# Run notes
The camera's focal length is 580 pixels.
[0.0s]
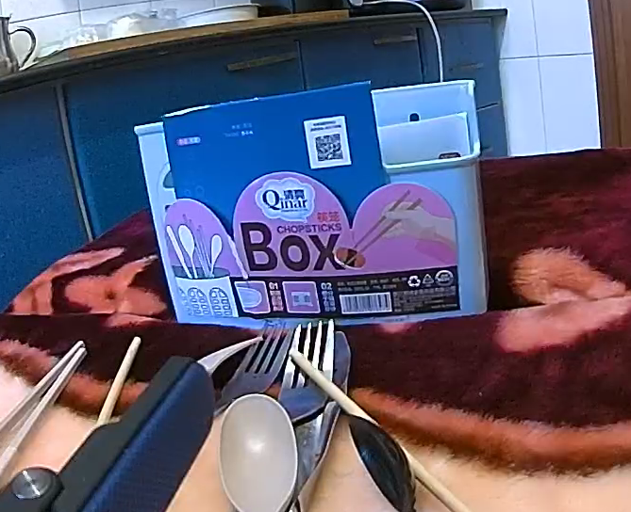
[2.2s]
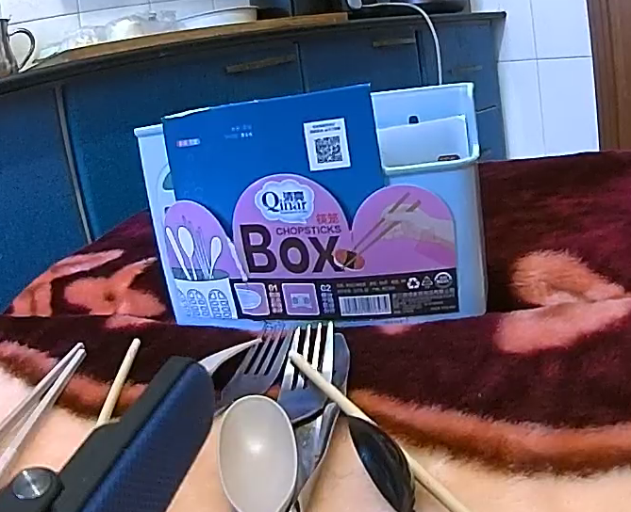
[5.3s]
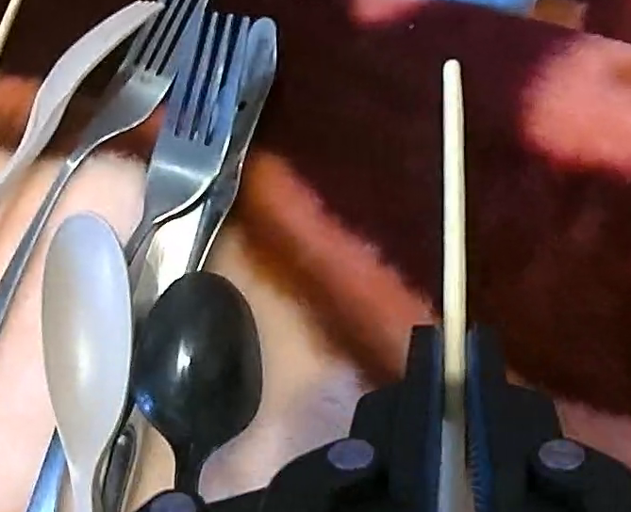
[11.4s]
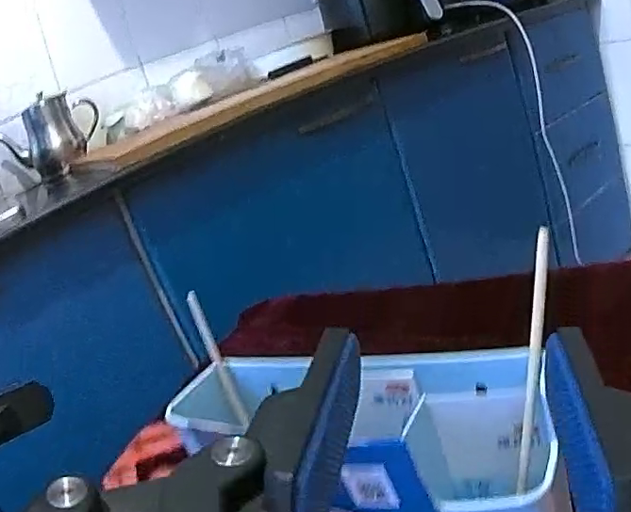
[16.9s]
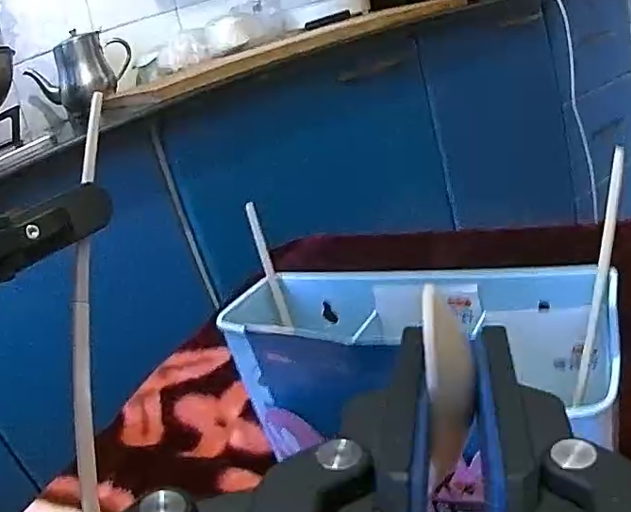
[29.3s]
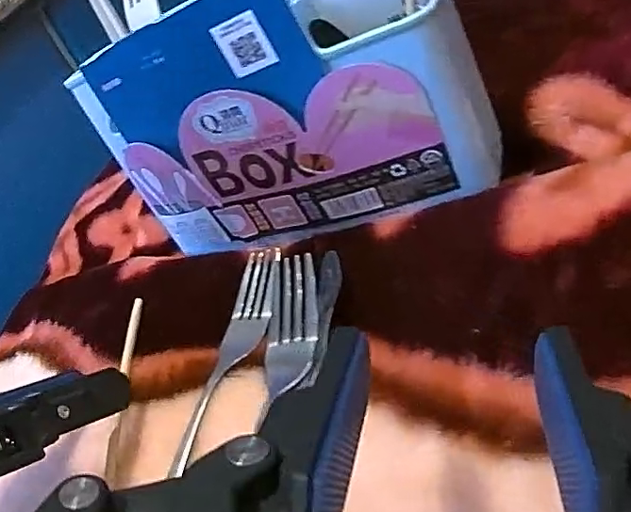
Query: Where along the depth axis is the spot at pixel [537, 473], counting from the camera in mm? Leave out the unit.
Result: 138
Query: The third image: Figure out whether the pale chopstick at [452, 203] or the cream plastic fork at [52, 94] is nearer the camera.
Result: pale chopstick
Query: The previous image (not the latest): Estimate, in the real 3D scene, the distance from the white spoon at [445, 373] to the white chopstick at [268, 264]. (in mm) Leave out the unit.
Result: 231
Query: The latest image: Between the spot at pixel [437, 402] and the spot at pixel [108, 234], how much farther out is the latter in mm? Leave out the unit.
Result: 253
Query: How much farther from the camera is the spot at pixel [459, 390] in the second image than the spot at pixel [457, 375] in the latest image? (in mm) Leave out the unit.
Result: 48
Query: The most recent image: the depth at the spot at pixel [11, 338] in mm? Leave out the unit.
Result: 381
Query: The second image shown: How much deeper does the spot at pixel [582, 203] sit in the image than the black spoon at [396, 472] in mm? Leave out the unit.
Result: 226
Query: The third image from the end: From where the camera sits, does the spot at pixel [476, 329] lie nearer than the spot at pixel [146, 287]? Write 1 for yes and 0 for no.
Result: 1
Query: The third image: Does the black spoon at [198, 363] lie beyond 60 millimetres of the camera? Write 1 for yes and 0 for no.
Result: 1
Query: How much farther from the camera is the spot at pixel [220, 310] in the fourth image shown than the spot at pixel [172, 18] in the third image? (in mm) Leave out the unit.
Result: 670
